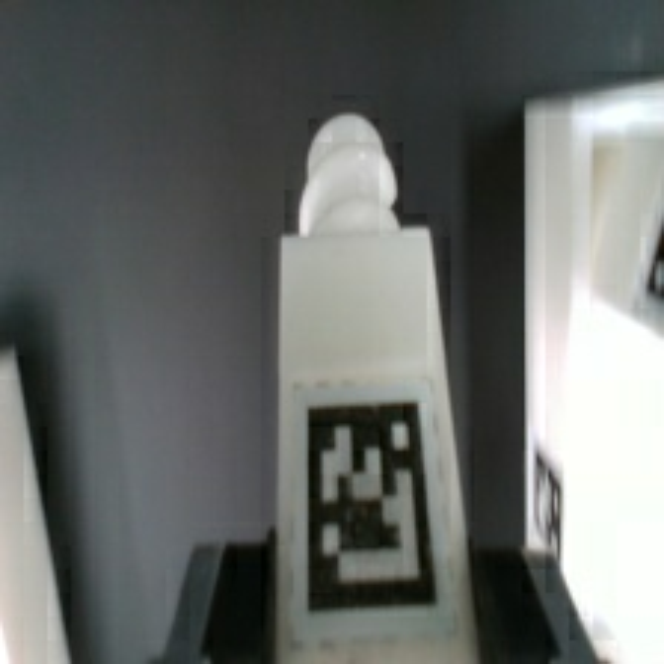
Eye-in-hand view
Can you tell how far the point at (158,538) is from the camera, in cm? 18.3
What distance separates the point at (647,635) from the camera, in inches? 7.8
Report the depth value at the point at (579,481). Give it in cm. 15.4
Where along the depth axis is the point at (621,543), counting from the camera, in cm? 19.0
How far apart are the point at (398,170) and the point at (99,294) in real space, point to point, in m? 0.111
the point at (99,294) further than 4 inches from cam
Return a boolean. true
